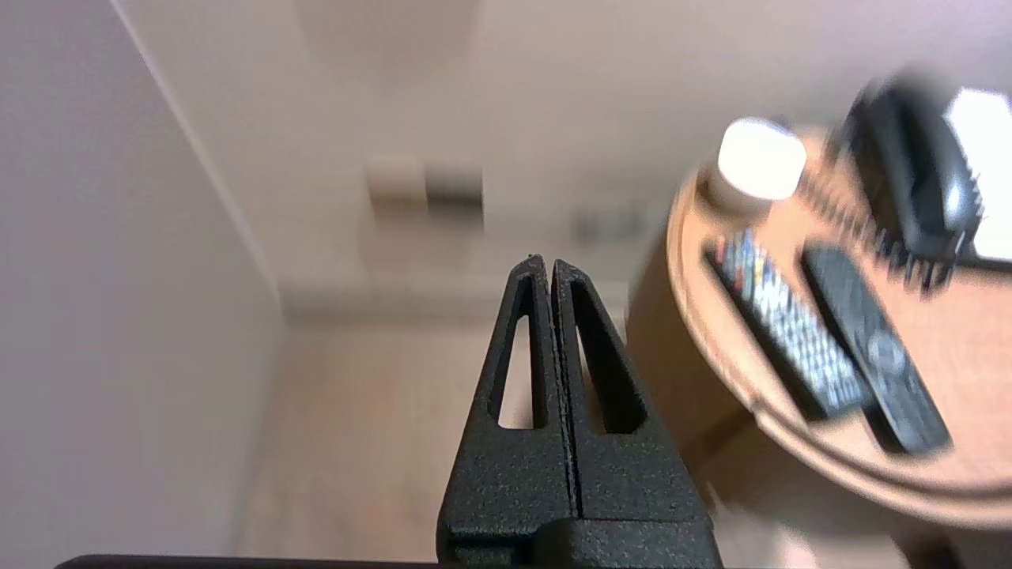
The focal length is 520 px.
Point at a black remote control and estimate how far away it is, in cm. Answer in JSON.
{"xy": [908, 425], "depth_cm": 38.6}
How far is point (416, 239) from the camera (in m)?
0.96
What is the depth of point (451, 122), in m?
0.74
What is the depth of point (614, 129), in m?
0.73
